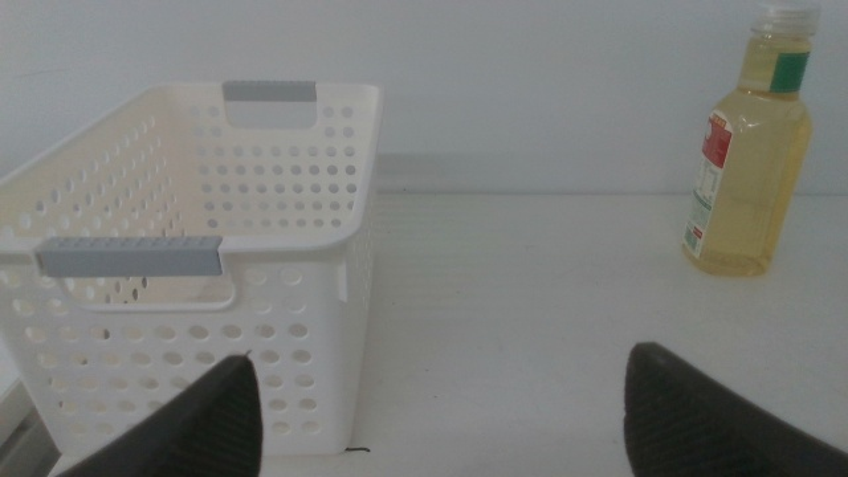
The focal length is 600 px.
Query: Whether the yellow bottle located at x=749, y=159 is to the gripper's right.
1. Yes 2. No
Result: 1
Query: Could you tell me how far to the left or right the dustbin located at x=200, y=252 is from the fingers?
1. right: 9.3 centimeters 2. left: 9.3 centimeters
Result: 2
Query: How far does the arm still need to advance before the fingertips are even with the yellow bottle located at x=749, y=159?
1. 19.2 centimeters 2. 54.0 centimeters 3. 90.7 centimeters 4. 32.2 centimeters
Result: 4
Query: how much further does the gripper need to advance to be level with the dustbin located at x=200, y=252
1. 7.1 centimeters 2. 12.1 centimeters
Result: 2
